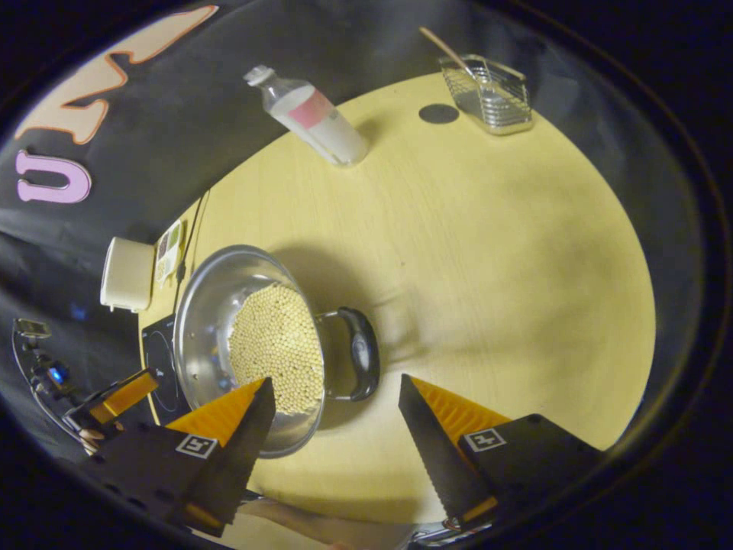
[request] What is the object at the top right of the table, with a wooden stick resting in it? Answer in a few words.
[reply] A wire mesh basket
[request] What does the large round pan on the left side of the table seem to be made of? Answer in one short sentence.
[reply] It seems to be made of shiny metal.
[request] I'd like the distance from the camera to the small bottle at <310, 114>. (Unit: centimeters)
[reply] roughly 19.5 centimetres
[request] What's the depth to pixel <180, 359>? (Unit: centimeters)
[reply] roughly 25.8 centimetres
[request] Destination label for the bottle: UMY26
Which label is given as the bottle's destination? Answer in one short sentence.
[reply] The bottle's destination label is UMY26.
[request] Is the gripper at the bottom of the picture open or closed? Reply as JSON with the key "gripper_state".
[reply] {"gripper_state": "open"}
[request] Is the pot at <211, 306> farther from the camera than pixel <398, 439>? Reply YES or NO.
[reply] YES
